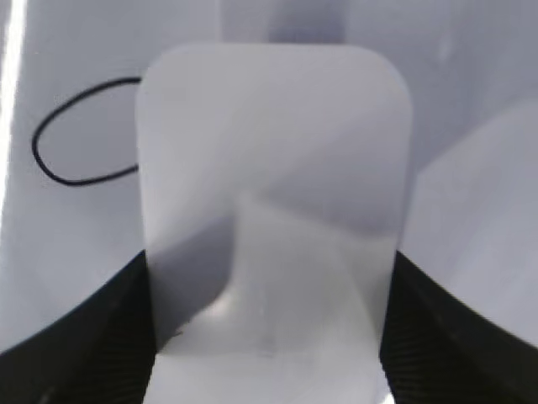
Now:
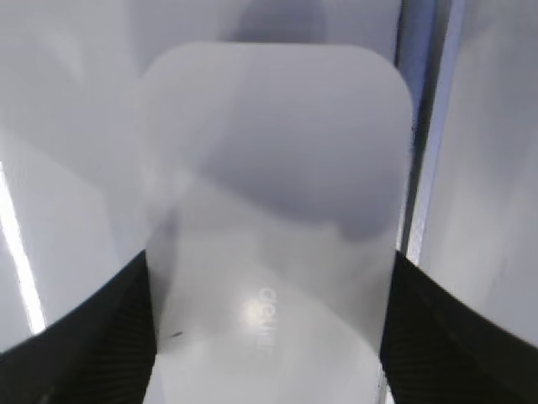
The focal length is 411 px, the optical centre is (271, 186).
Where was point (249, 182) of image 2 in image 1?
out of view
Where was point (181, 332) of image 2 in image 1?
moved
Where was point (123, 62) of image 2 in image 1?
out of view
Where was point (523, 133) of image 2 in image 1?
out of view
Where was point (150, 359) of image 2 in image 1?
on the gripper
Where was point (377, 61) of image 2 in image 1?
moved
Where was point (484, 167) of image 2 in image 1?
out of view
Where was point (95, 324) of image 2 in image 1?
on the gripper
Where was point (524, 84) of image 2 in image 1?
out of view
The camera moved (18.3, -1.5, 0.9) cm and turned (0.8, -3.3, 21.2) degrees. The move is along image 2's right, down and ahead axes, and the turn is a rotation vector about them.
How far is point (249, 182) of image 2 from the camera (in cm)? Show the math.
Match in image 1: out of view, so can't triangulate
Depth ≈ 9.5 cm
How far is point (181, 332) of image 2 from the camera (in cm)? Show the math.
Match in image 1: it moved, so can't triangulate
Depth ≈ 11.0 cm
